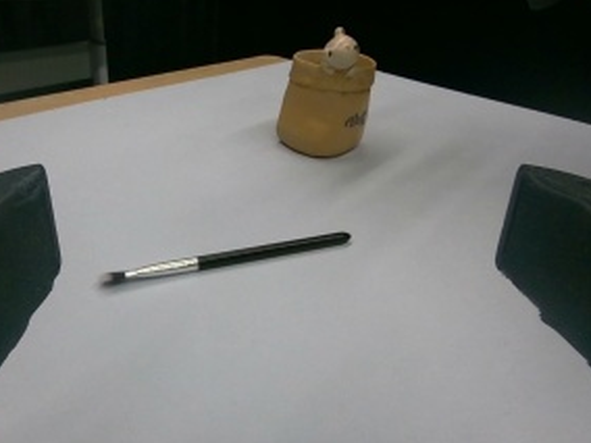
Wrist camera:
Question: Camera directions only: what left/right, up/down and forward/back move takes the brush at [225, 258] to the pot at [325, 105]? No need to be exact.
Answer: right: 8 cm, up: 11 cm, forward: 12 cm

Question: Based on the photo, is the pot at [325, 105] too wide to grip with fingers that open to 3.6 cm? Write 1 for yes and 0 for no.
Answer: 1

